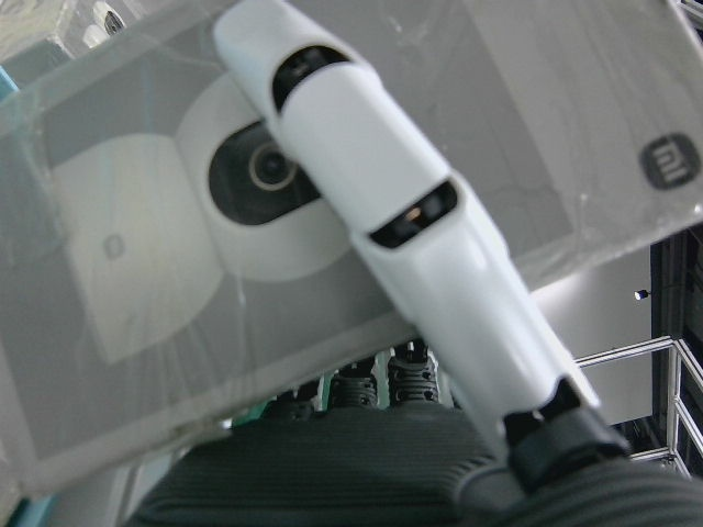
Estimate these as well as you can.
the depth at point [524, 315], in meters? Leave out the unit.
0.089

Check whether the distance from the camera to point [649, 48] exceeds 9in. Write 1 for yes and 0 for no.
0

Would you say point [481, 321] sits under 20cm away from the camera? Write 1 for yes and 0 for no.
1

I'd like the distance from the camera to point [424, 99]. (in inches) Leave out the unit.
5.2

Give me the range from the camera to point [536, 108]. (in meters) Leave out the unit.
0.128

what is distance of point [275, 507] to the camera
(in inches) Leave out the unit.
4.5

